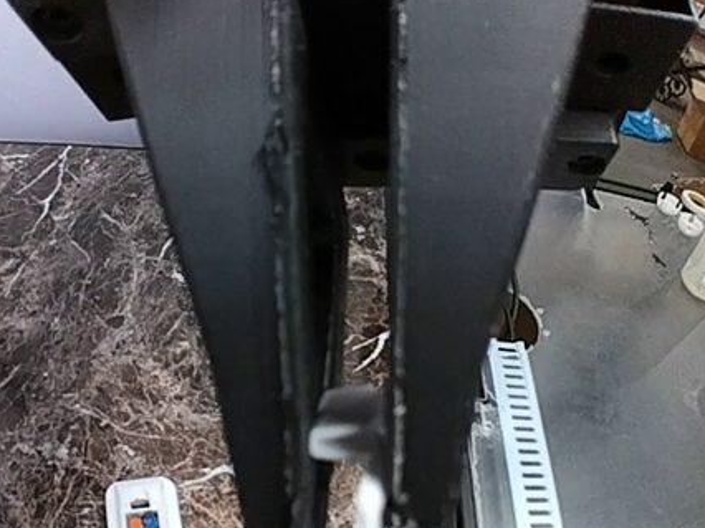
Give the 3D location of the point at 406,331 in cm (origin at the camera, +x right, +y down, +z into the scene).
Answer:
(0.5, 0.6, 5.1)

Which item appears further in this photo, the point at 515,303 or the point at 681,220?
the point at 681,220

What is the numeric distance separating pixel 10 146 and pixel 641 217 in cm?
87.6

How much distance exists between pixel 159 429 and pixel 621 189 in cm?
71.9

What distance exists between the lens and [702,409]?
18.81 inches

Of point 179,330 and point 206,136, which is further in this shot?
point 179,330

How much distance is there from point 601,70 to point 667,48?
0.039 ft

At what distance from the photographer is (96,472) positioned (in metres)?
0.35

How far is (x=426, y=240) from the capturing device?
0.166 feet

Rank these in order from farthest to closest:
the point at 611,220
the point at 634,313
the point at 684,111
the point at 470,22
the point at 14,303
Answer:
the point at 684,111, the point at 611,220, the point at 634,313, the point at 14,303, the point at 470,22

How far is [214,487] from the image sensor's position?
361mm

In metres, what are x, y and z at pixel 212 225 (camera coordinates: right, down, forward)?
(-0.013, -0.004, 0.053)

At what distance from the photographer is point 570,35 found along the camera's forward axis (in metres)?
0.05

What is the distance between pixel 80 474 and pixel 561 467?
0.37 metres

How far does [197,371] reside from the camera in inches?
17.14

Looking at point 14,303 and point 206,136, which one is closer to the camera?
point 206,136

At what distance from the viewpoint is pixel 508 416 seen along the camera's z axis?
17.46 inches

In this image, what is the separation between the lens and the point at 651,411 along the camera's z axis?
46.8 centimetres

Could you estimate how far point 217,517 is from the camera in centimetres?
34.5

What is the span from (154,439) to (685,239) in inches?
28.63

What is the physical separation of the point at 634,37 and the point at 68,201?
2.042ft

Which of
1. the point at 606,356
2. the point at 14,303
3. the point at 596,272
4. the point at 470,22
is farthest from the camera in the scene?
the point at 596,272

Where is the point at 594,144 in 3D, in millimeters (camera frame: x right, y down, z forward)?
(44, -23, 97)
